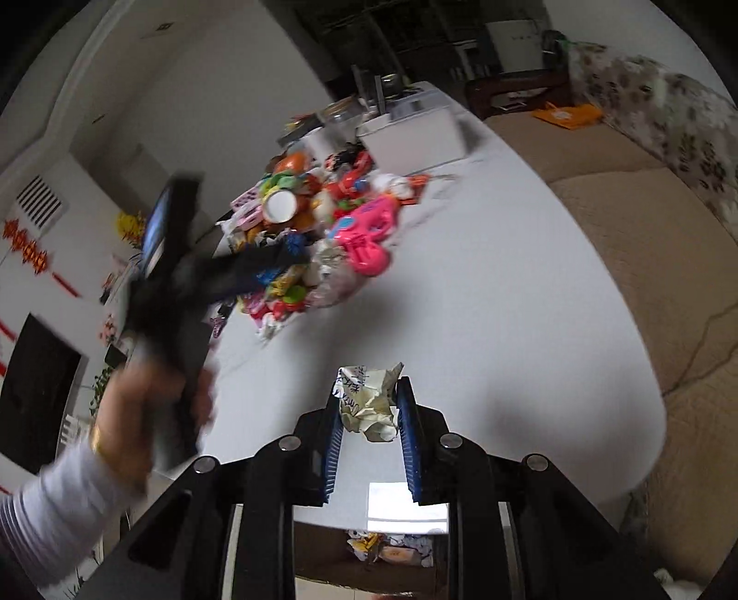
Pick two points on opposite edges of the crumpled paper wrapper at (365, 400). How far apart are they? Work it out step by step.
Actual span ≈ 2.9 cm
Edge pixels: (363, 435), (368, 369)
Span in the image = √((368 − 363)² + (435 − 369)²) = 66 px
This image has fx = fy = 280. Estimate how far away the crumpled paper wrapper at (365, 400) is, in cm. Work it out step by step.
Distance = focal length × actual span ÷ span in the image = 280 × 2.9 ÷ 66 = 12.3 cm
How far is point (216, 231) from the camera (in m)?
3.59
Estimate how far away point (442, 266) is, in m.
0.30
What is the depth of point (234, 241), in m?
0.44
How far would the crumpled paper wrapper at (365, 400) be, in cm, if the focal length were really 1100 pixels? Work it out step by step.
Distance = focal length × actual span ÷ span in the image = 1100 × 2.9 ÷ 66 = 48.3 cm
